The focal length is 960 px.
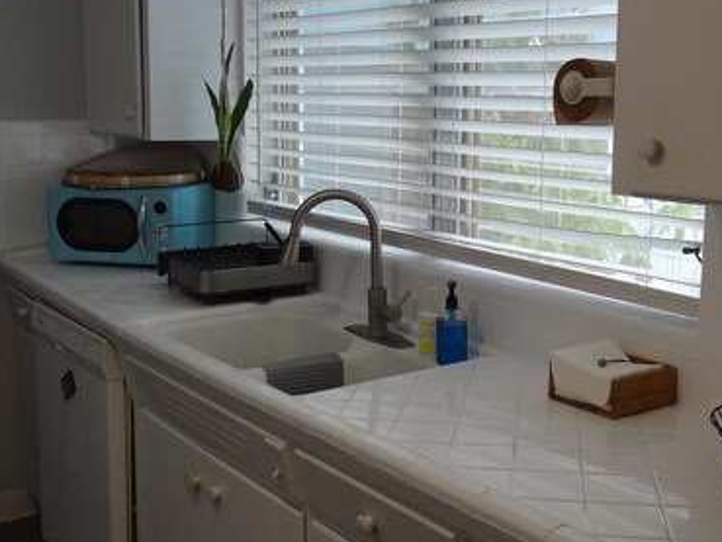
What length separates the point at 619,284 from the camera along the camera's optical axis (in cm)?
193

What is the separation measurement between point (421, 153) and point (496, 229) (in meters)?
0.38

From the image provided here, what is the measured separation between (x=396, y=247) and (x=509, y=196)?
443 millimetres

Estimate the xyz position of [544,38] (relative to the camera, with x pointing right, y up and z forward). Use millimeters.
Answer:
(403, 512, 2070)

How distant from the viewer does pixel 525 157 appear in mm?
2175

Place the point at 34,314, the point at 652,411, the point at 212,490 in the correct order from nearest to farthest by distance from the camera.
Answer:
the point at 652,411 < the point at 212,490 < the point at 34,314

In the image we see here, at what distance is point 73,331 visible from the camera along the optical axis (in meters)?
2.70

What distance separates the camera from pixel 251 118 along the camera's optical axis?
3327 mm

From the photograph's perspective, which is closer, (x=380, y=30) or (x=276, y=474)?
(x=276, y=474)

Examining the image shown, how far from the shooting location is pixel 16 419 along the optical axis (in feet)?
11.4

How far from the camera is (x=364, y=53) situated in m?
2.70

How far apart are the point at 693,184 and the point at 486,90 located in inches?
40.8

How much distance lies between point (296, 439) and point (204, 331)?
83cm

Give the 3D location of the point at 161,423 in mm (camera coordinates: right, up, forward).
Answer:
(-464, -357, 2351)

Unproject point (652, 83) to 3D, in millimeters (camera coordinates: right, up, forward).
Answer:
(429, 277, 1376)

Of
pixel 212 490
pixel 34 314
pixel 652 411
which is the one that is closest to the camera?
pixel 652 411

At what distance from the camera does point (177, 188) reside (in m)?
3.08

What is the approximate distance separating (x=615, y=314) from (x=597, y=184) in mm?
290

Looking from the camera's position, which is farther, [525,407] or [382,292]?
[382,292]

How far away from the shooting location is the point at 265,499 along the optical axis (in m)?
1.92

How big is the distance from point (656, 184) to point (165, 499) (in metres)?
1.49

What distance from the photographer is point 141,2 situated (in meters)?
3.11

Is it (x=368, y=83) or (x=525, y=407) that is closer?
(x=525, y=407)
